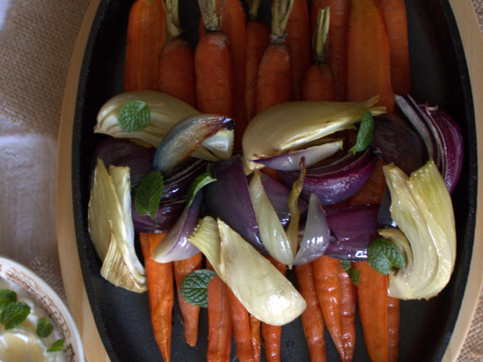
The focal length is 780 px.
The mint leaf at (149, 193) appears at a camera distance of 0.323 meters.
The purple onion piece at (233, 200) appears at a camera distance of 0.324 meters.
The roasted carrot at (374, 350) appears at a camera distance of 0.341 meters.
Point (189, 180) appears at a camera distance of 0.334 meters.
